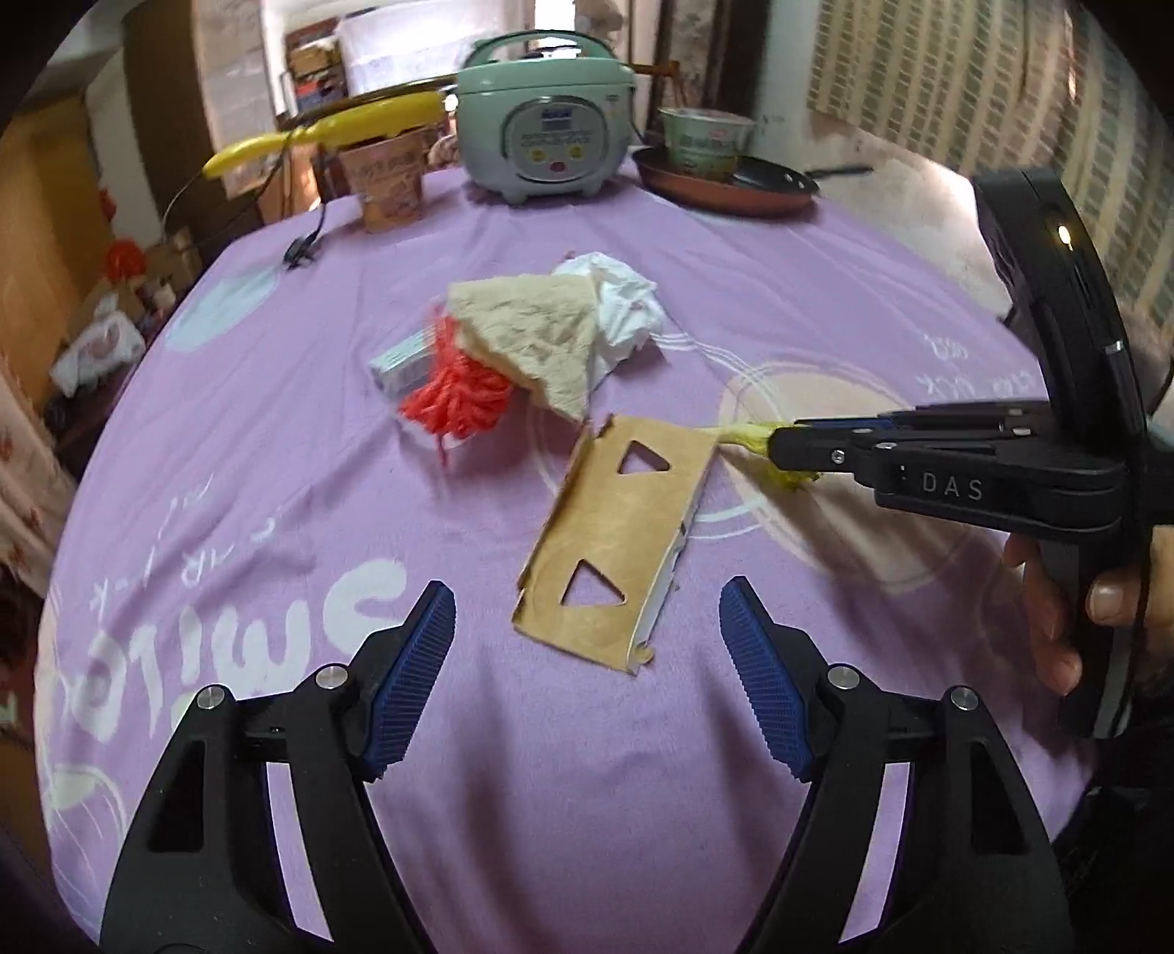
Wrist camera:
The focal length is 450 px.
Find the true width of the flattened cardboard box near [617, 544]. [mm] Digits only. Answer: 57
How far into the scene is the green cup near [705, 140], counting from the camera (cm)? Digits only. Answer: 39.4
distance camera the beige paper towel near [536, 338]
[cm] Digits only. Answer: 18.8
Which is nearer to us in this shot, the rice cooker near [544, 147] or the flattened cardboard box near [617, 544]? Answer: flattened cardboard box
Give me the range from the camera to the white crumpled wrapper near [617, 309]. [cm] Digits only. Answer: 23.5
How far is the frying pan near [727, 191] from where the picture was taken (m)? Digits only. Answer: 0.408
